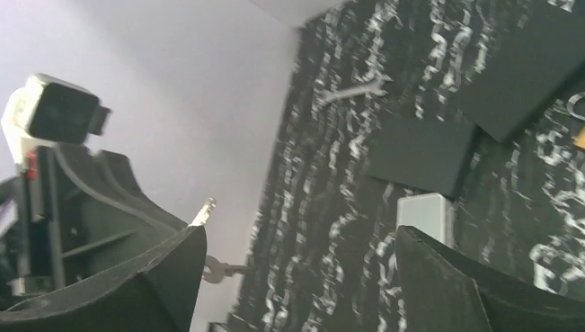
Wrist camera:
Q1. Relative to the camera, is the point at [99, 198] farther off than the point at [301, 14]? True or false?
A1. false

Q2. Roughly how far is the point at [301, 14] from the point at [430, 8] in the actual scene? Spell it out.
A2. fifteen inches

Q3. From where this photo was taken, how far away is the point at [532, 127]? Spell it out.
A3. eighteen inches

